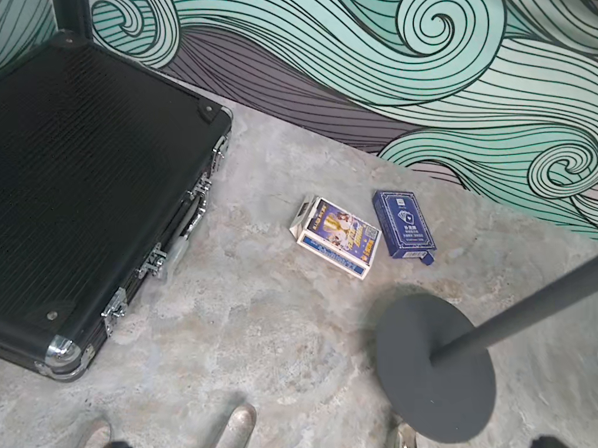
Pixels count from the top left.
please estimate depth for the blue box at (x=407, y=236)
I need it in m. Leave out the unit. 0.511
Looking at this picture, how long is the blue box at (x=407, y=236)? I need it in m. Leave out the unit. 0.093
